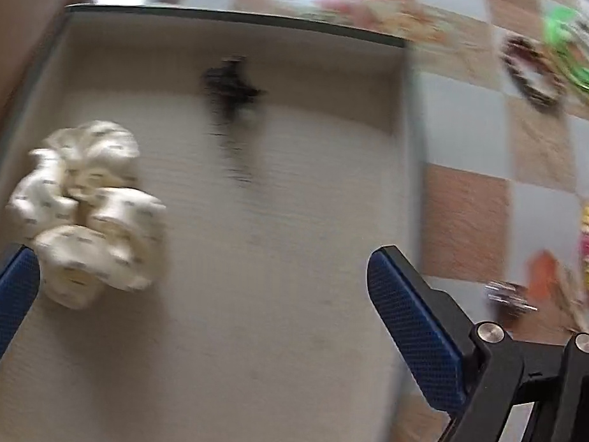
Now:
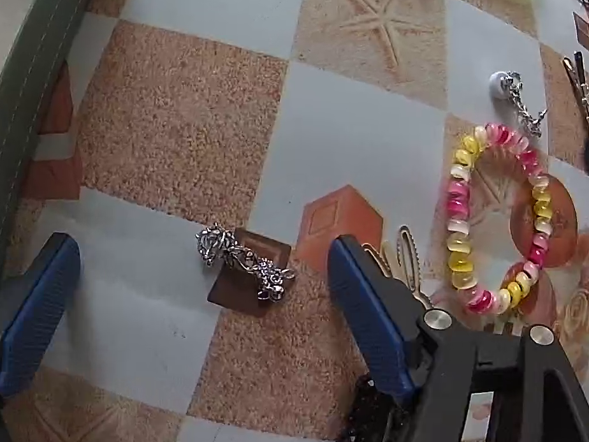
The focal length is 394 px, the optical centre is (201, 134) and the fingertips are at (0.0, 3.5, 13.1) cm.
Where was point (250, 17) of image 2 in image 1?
[486, 154]
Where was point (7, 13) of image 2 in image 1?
[345, 159]
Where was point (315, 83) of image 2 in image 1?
[524, 192]
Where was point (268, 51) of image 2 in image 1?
[499, 175]
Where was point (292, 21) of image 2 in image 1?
[507, 154]
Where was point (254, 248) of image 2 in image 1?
[509, 291]
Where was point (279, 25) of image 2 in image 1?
[501, 157]
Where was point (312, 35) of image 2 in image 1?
[517, 162]
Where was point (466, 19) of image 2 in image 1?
[580, 129]
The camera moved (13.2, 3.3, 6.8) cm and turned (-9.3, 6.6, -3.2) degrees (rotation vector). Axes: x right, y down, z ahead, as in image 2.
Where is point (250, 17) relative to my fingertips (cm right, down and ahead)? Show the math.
Same point in image 1: (486, 154)
Lens distortion: too large to triangulate
Depth by eye ≈ 14.5 cm
Right of the camera ≈ 1.9 cm
Down from the camera ≈ -4.5 cm
From the fingertips = (right, down, depth) − fingertips = (1.9, -4.5, 14.5) − (0.0, 3.5, 13.1) = (1.9, -8.0, 1.4) cm
Is that point where the fingertips would close? no
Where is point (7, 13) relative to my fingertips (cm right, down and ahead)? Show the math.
Same point in image 1: (345, 159)
Lens distortion: too large to triangulate
Depth by eye ≈ 14.2 cm
Right of the camera ≈ -8.0 cm
Down from the camera ≈ -5.0 cm
From the fingertips = (right, down, depth) − fingertips = (-8.0, -5.0, 14.2) − (0.0, 3.5, 13.1) = (-8.0, -8.5, 1.1) cm
Is that point where the fingertips would close? no
